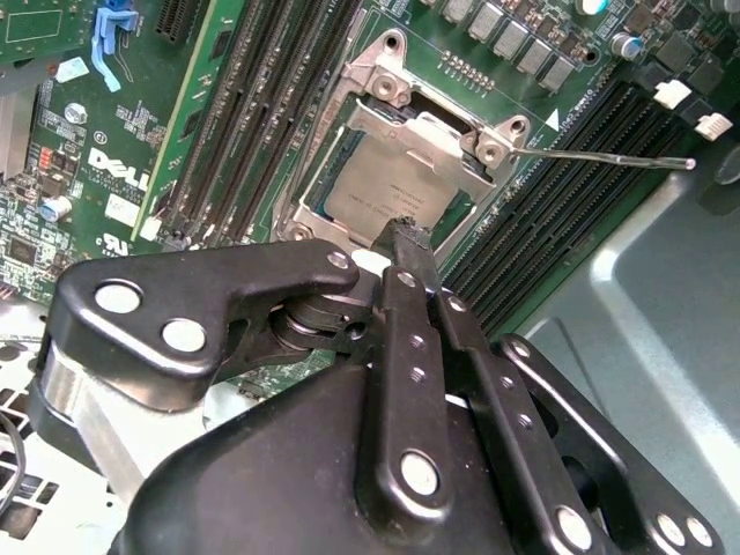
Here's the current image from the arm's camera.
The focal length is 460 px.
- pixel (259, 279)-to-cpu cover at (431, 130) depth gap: 6.7 centimetres.
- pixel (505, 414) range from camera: 8.5 centimetres.
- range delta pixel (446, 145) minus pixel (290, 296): 5.4 centimetres.
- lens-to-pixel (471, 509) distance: 6.9 centimetres.
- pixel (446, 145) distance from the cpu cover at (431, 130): 0.7 centimetres.
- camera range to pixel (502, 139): 17.0 centimetres.
